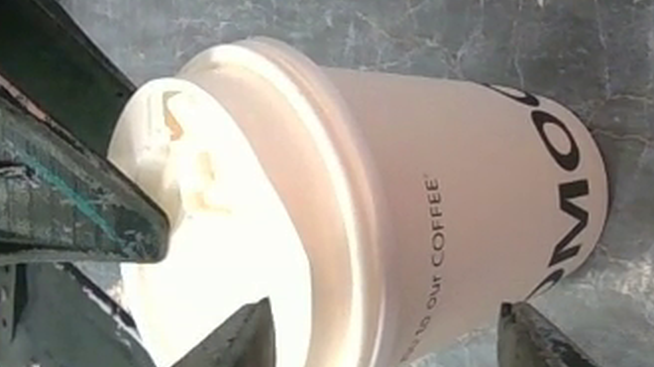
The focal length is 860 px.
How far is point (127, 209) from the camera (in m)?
0.193
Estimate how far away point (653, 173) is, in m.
0.243
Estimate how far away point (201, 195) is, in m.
0.188
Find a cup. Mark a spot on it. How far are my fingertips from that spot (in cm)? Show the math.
Where the fingertips would meet: at (384, 320), depth ~ 15.0 cm
Cup: at (377, 199), depth ~ 16.6 cm
Ahead = object depth - fingertip depth = 16.6 - 15.0 = 1.6 cm
Right of the fingertips ~ -0.2 cm
Down from the fingertips ~ -2.1 cm
Straight-line distance = sqrt(ahead**2 + right**2 + down**2) = sqrt(1.6**2 + (-0.2)**2 + (-2.1)**2) = 2.6 cm
